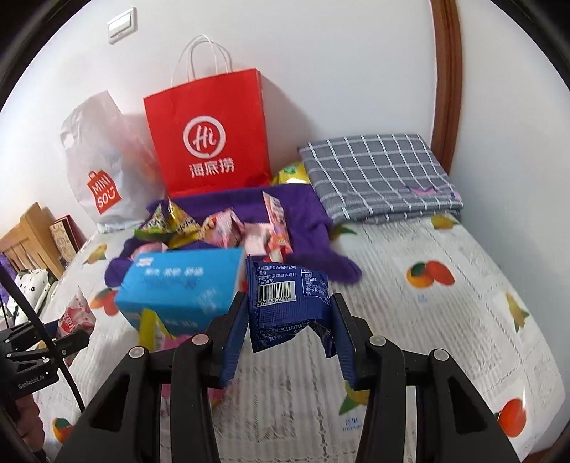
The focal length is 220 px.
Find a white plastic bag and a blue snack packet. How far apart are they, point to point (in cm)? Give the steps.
White plastic bag: at (113, 174), depth ≈ 33.1 cm
Blue snack packet: at (288, 296), depth ≈ 10.8 cm
Offset across the image ≈ 40.3 cm
Depth offset = 33.1 - 10.8 = 22.3 cm
Distance = √(offset across the image² + depth offset²) = √(40.3² + 22.3²) = 46.1 cm
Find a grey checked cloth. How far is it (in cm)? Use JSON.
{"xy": [377, 179], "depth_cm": 40.8}
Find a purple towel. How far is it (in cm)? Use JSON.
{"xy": [309, 224], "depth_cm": 32.5}
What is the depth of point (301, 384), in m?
0.17
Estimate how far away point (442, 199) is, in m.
0.37
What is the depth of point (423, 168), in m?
0.43
